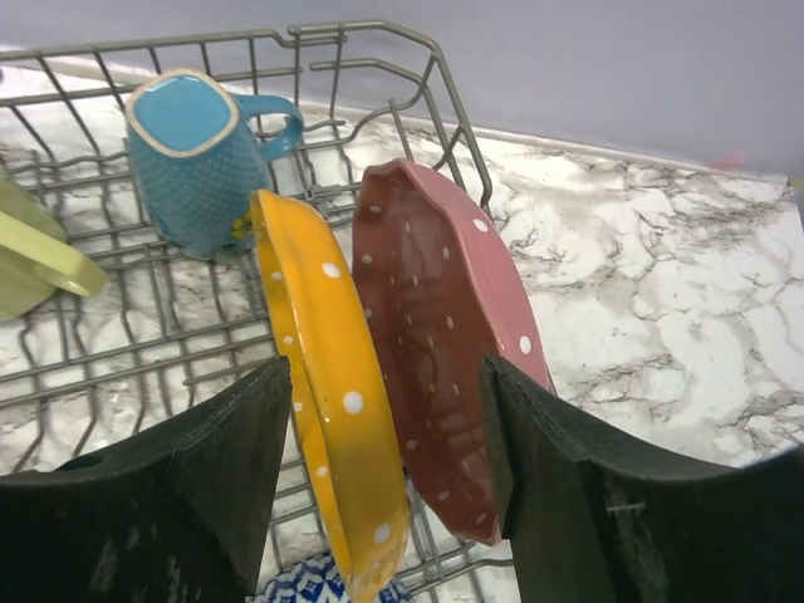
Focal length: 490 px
Prompt: How far away from the viewer does the yellow plate at (344, 421) sit? In inches, please. Reply in plain English.
Response: The camera sees the yellow plate at (344, 421) at a depth of 6.0 inches.

Prompt: Is the closest approach of the TCP's axis to the pink plate at (436, 277) within 1.1 inches?
Response: no

Prompt: How far does the hand have to reach forward to get level with the pink plate at (436, 277)? In inches, please. Reply in plain English.
Response: The along-axis distance from the fingertips to the pink plate at (436, 277) works out to 3.3 inches.

Prompt: The distance from the gripper fingertips to the blue-white bowl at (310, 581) is what? In inches, please. Reply in plain English.
Response: The distance from the fingertips to the blue-white bowl is 7.6 inches.

